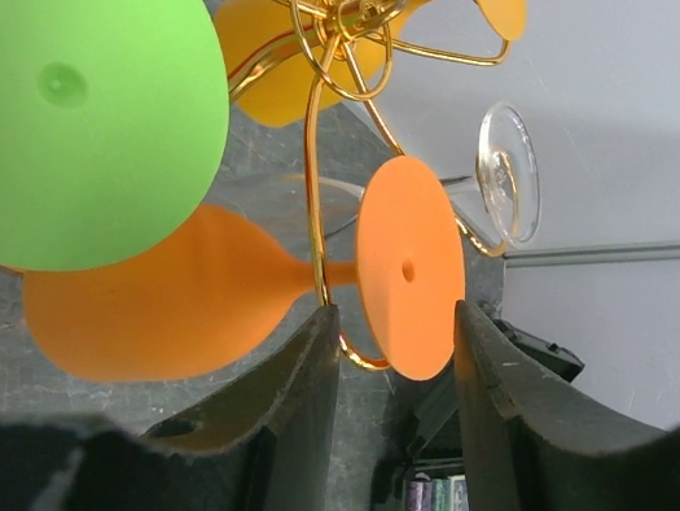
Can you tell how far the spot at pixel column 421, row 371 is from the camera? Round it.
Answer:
18 centimetres.
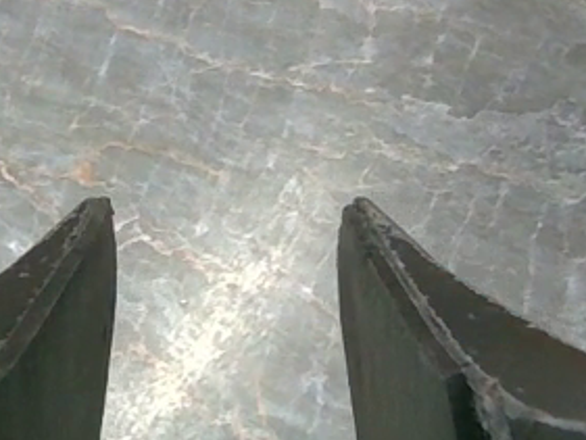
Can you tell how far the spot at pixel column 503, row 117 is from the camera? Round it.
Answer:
36 centimetres.
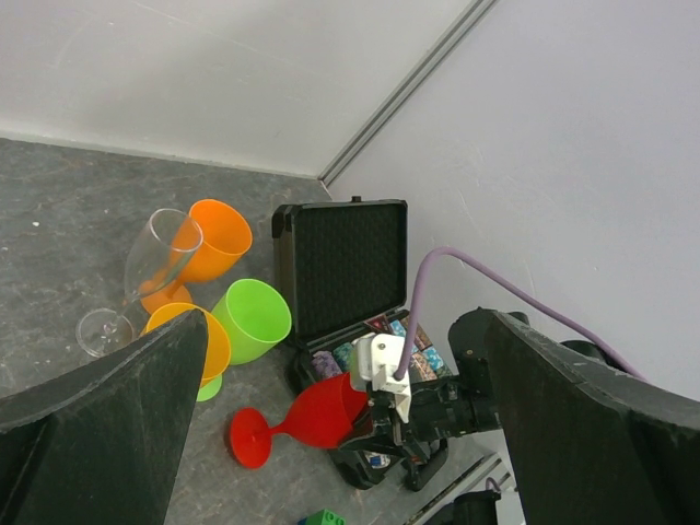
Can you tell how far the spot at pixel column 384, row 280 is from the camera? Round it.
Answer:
89 centimetres.
